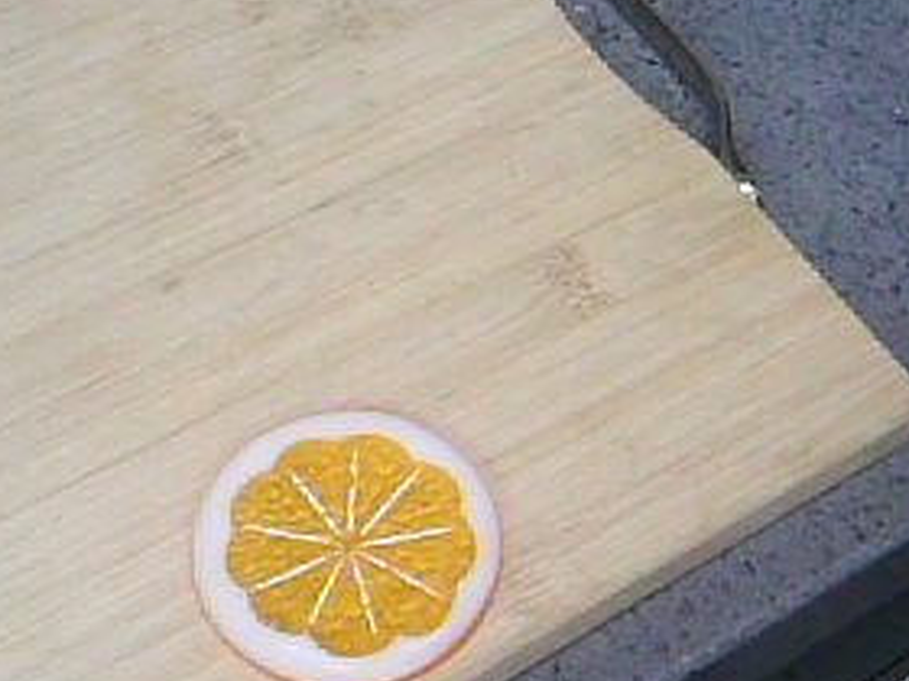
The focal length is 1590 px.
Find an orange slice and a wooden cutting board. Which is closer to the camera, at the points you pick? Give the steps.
Orange slice: at (352, 526), depth ≈ 30.7 cm
Wooden cutting board: at (193, 147), depth ≈ 36.7 cm
Compare the depths: 30.7 < 36.7
Answer: orange slice
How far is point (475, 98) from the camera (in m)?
0.379
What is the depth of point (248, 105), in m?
0.376
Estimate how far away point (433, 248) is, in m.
0.352
